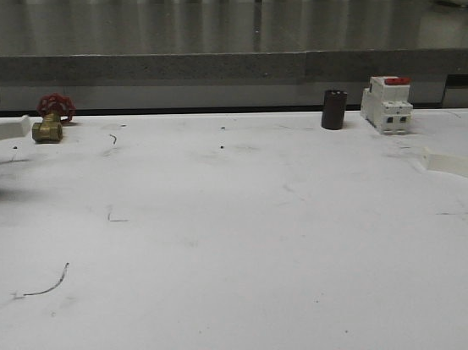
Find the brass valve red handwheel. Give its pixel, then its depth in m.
(56, 109), 0.599 m
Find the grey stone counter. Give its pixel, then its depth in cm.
(202, 55), 62.3 cm
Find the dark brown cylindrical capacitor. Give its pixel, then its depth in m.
(333, 102), 0.573 m
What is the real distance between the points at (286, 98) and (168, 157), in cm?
23.7
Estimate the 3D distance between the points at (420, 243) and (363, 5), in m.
1.103
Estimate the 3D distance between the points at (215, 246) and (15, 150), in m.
0.330
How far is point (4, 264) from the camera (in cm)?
34.8
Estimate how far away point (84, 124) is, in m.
0.624
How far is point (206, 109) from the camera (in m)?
0.670
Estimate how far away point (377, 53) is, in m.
0.622
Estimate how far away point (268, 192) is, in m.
0.446
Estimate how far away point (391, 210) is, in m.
0.413
